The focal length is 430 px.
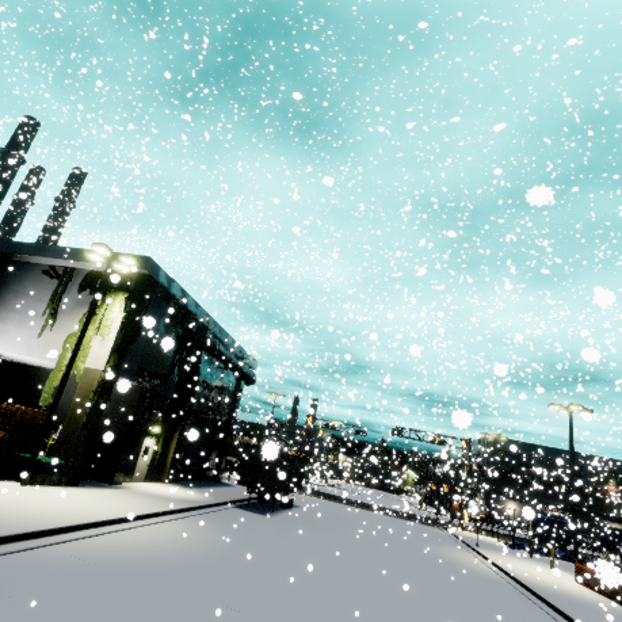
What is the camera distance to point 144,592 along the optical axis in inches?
380

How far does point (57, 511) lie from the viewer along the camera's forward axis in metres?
13.7

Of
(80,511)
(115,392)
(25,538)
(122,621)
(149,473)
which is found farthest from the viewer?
(149,473)

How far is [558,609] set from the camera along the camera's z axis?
58.6ft

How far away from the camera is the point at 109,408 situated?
23.6 metres

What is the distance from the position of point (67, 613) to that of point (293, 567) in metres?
8.98

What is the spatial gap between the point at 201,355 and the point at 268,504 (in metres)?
11.8

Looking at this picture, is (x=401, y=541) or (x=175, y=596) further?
(x=401, y=541)

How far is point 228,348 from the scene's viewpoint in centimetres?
3447

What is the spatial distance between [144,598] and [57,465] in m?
10.9

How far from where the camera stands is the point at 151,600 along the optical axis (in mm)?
9305

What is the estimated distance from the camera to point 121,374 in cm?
2099

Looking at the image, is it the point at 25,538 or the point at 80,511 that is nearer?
the point at 25,538

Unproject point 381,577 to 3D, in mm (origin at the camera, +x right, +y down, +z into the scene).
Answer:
(2479, 9787, 17025)

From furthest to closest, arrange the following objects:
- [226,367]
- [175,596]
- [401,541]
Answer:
1. [226,367]
2. [401,541]
3. [175,596]

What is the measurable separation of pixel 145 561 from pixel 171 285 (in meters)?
14.3

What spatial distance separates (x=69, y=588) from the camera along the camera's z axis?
8.85 metres

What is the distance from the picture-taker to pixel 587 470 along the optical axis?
8408cm

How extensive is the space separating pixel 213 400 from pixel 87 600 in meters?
26.7

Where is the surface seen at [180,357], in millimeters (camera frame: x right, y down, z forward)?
(-8560, 2961, 27846)

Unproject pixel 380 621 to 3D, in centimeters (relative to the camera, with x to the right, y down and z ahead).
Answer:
(168, 787, 1186)

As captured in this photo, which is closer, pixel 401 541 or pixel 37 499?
pixel 37 499

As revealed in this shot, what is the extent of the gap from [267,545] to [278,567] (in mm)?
3224
